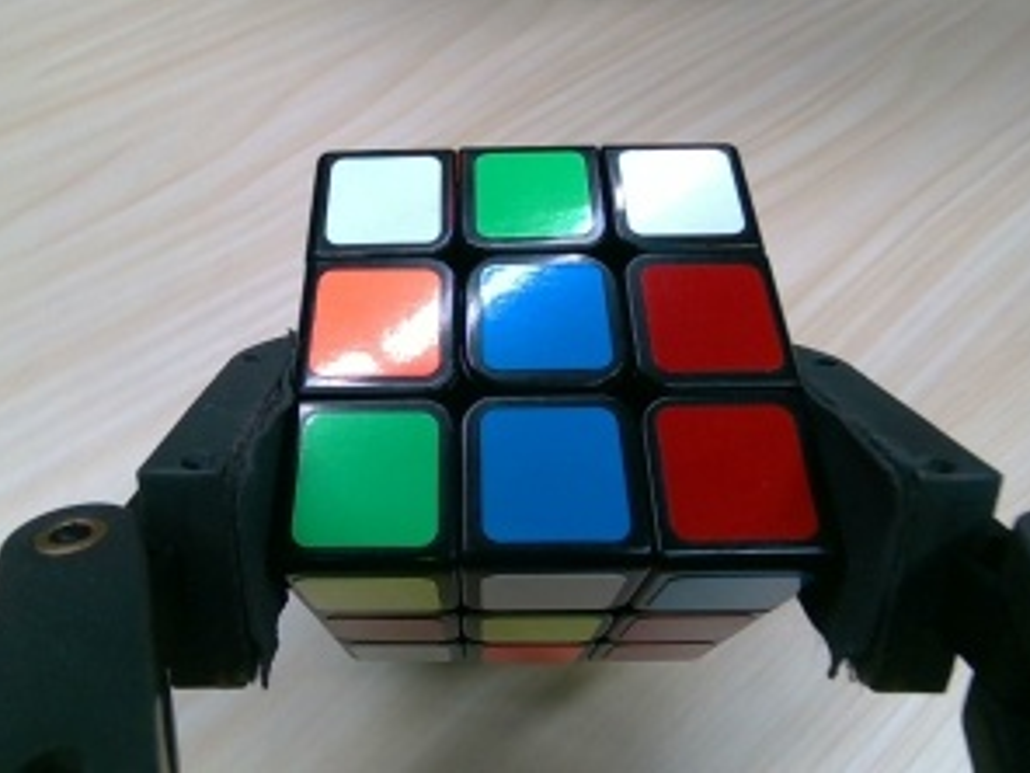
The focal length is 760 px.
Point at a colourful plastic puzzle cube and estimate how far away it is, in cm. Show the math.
Pixel: (555, 510)
Edges: (300, 405), (802, 405)
Apparent size = 802 - 300 = 502 px
Real size ≈ 5.0 cm
Distance = focal length × real size / apparent size = 760 × 5.0 / 502 = 7.6 cm
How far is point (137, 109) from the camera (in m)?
0.224
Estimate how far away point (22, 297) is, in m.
0.186
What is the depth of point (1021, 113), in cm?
22.7
